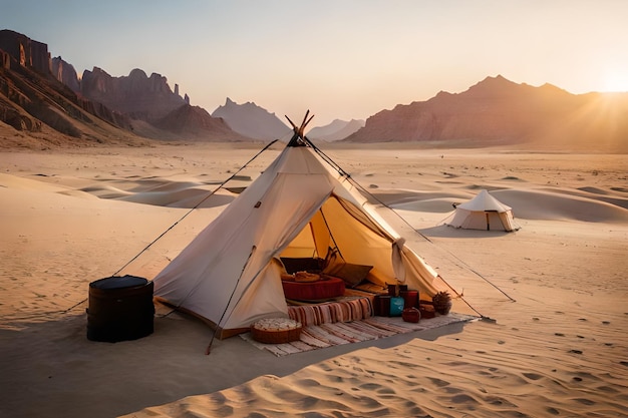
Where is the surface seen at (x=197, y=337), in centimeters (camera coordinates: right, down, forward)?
(-148, 163, 647)

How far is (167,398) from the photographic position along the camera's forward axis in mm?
4762

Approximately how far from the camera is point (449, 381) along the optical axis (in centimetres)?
518

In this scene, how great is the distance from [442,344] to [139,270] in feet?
21.1

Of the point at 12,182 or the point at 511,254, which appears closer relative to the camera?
the point at 511,254

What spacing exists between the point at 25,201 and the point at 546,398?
18.2 m

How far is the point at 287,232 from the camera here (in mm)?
7242

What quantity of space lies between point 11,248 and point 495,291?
10.6 meters

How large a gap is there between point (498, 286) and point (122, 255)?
8179 millimetres

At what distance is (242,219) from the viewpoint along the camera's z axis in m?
7.65

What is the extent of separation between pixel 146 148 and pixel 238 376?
2992 inches

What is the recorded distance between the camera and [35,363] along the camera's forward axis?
5.53 meters

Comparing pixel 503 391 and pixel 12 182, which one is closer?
pixel 503 391

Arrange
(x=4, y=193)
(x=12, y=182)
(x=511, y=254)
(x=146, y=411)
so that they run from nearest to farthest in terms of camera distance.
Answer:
(x=146, y=411) < (x=511, y=254) < (x=4, y=193) < (x=12, y=182)

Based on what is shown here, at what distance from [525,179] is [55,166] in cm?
3550

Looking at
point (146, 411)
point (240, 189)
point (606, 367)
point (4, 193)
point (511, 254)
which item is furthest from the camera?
point (240, 189)

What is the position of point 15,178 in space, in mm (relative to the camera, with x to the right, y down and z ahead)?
(-13728, -1384, 23469)

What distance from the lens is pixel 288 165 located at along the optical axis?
8.02 m

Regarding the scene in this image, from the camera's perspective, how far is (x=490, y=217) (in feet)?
55.0

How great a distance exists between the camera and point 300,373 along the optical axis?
5.34 metres

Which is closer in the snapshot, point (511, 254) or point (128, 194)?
point (511, 254)

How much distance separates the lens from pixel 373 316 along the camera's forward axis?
7.64m

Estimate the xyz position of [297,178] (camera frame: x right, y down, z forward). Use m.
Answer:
(-0.26, -0.47, 7.90)
